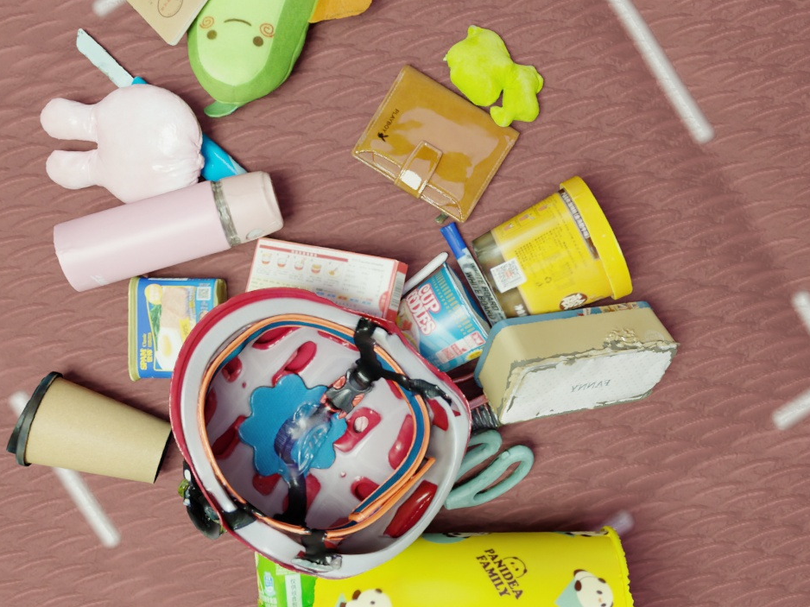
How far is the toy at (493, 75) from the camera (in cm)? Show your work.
Opposite edges: (456, 43), (537, 116)
Actual size parallel to the image plane ≈ 10.5 cm
Size in pixels = √((537 - 456)² + (116 - 43)²) = 109 px
Focal length ≈ 790 px
Depth = focal length · actual size / size in pixels = 790 · 10.5 / 109 = 76.1 cm
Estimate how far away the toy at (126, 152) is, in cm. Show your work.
Opposite edges: (43, 129), (201, 129)
Actual size parallel to the image plane ≈ 15.0 cm
Size in pixels = 201 - 43 = 158 px
Depth = focal length · actual size / size in pixels = 790 · 15.0 / 158 = 75.0 cm
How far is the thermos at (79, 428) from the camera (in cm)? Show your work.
Opposite edges: (21, 412), (158, 474)
Actual size parallel to the image plane ≈ 14.5 cm
Size in pixels = √((158 - 21)² + (474 - 412)²) = 150 px
Depth = focal length · actual size / size in pixels = 790 · 14.5 / 150 = 76.4 cm
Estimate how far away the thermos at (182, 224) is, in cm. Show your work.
Opposite edges: (58, 262), (277, 198)
Actual size parallel to the image plane ≈ 21.2 cm
Size in pixels = √((277 - 58)² + (262 - 198)²) = 228 px
Depth = focal length · actual size / size in pixels = 790 · 21.2 / 228 = 73.5 cm
